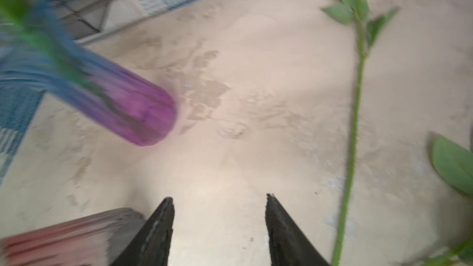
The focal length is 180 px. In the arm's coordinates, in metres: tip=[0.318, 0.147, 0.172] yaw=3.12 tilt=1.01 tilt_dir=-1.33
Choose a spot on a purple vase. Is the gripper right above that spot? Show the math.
Purple vase: at (132, 107)
Where the gripper would land: (265, 209)
Gap right in the image: about -0.162 m
Gap up in the image: about 0.127 m
Image right, in the arm's axes = (cos(yaw), sin(yaw)) = (cos(3.12), sin(3.12)) = (-1.000, 0.022)
Image up, in the arm's axes = (-sin(yaw), cos(yaw)) = (-0.022, -1.000)
Move = gap right * image right + gap up * image up = -0.162 * (-1.000, 0.022) + 0.127 * (-0.022, -1.000) = (0.159, -0.131) m
New position = tip + move = (0.318, 0.147) + (0.159, -0.131) = (0.477, 0.016) m
Length of the move = sqrt(0.159^2 + (-0.131)^2) = 0.206 m
Lined up (within 0.02 m)? 0.206 >= 0.02, so no
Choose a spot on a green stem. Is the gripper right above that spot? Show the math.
Green stem: at (360, 29)
Where the gripper would land: (265, 209)
Gap right in the image: about 0.172 m
Gap up in the image: about 0.222 m
Image right, in the arm's axes = (cos(yaw), sin(yaw)) = (cos(3.12), sin(3.12)) = (-1.000, 0.022)
Image up, in the arm's axes = (-sin(yaw), cos(yaw)) = (-0.022, -1.000)
Move = gap right * image right + gap up * image up = 0.172 * (-1.000, 0.022) + 0.222 * (-0.022, -1.000) = (-0.177, -0.218) m
New position = tip + move = (0.318, 0.147) + (-0.177, -0.218) = (0.141, -0.071) m
Length of the move = sqrt((-0.177)^2 + (-0.218)^2) = 0.281 m
Lined up (within 0.02 m)? 0.281 >= 0.02, so no
